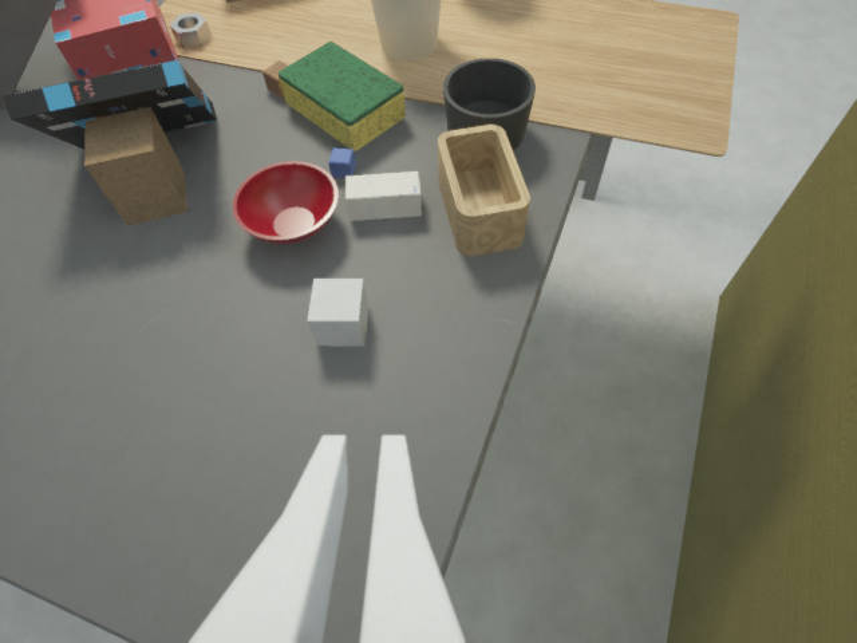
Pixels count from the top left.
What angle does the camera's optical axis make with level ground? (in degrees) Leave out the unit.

58

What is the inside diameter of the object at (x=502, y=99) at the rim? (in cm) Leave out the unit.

6.8

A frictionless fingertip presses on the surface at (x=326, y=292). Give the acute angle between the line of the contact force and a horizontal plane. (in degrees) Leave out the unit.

90

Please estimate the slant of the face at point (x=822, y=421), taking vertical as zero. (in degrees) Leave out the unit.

0

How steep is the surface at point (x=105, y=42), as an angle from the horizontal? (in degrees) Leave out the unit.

90

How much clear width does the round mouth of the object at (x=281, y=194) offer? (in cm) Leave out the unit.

7.4

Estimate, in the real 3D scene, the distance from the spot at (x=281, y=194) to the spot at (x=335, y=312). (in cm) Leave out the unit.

14.2

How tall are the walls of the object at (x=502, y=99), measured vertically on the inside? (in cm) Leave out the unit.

3.8

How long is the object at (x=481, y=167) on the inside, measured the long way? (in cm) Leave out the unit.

7.7

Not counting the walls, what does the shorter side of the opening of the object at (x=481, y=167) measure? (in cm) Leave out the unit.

4.1

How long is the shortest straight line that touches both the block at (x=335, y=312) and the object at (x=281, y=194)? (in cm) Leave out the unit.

4.4

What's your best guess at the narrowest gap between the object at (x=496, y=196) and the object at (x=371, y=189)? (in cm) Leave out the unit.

1.7

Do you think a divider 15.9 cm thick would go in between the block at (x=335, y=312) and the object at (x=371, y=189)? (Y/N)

N

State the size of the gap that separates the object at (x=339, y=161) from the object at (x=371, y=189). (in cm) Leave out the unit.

2.2

